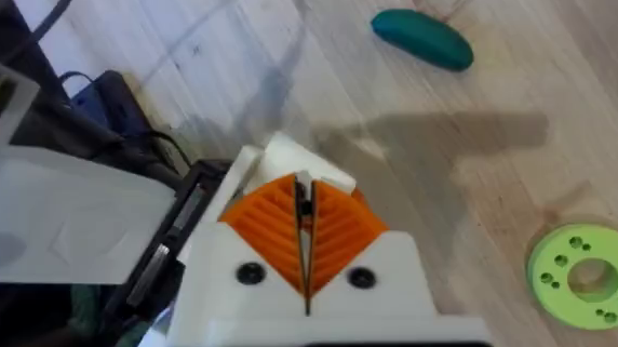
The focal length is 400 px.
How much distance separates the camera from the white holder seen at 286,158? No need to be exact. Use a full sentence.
From the lens, the white holder seen at 286,158 is about 20 centimeters away.

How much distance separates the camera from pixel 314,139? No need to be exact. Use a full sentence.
From the lens, pixel 314,139 is about 38 centimeters away.

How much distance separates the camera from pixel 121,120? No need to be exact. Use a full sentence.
From the lens, pixel 121,120 is about 41 centimeters away.

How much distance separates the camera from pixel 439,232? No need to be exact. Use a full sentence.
From the lens, pixel 439,232 is about 37 centimeters away.

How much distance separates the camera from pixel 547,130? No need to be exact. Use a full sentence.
From the lens, pixel 547,130 is about 35 centimeters away.

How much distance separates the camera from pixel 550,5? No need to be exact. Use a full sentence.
From the lens, pixel 550,5 is about 34 centimeters away.

